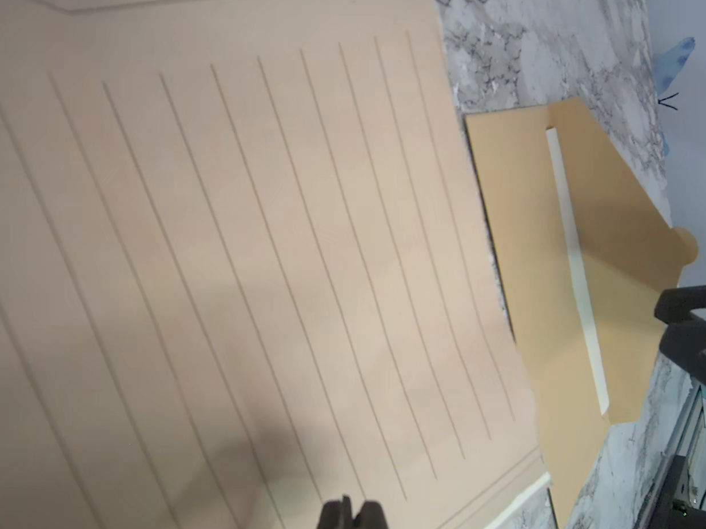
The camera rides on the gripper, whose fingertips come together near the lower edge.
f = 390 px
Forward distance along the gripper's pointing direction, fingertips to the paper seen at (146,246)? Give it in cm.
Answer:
roughly 2.1 centimetres
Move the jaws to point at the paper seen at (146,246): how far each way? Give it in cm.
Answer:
left: 4.5 centimetres and up: 5.9 centimetres
